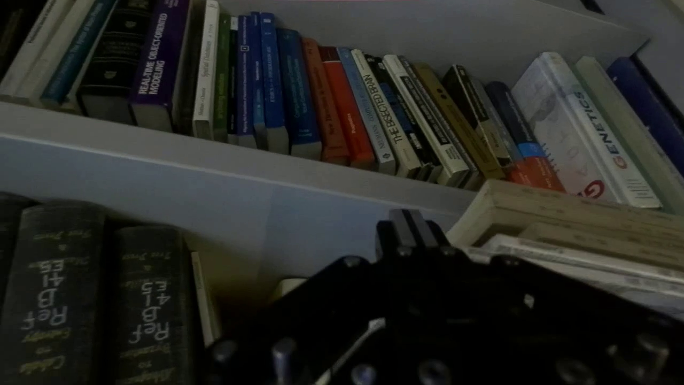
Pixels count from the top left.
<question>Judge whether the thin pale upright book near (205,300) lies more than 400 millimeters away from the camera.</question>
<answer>Nope</answer>
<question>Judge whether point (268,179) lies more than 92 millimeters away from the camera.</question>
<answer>Yep</answer>
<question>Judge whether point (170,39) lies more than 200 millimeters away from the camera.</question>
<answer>Yep</answer>
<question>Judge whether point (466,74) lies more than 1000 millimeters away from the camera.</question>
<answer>Nope</answer>
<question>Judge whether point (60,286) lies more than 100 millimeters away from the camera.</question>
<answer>Yep</answer>
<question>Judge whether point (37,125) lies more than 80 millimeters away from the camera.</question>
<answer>Yep</answer>
